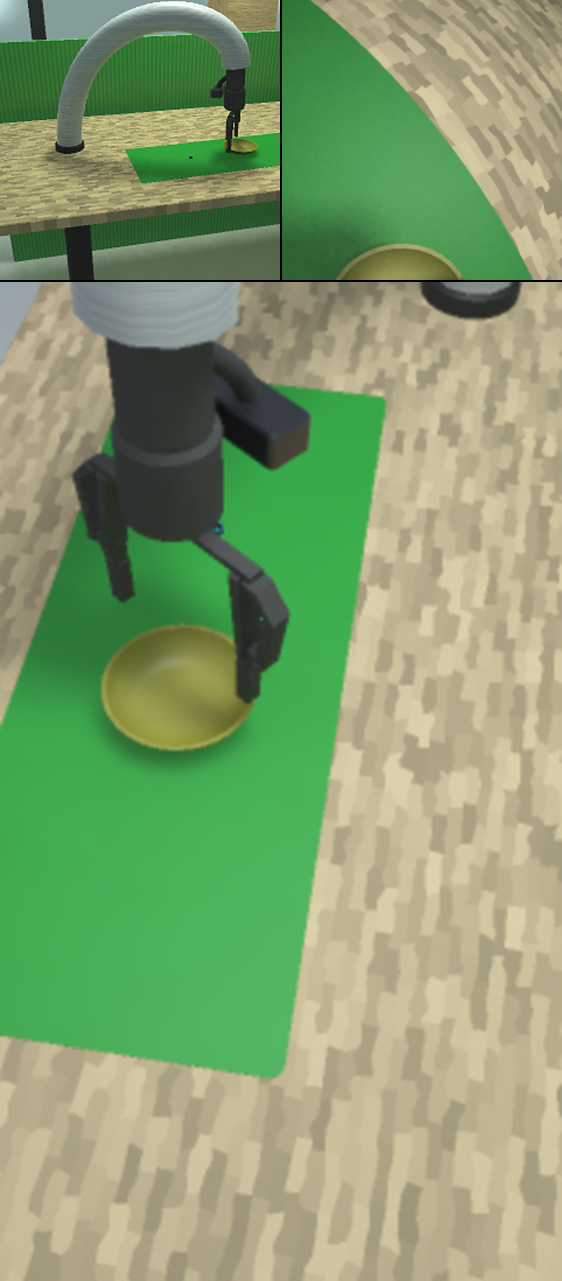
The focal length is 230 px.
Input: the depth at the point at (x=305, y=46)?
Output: Depth: 19.0cm.
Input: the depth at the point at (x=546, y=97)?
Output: Depth: 21.8cm.
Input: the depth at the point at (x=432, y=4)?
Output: Depth: 22.7cm.
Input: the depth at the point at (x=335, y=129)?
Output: Depth: 17.2cm.
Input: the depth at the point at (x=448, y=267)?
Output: Depth: 13.8cm.
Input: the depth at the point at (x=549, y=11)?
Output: Depth: 26.8cm.
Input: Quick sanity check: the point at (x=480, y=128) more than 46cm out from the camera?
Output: No.
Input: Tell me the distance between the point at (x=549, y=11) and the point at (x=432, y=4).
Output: It comes to 17.2cm.
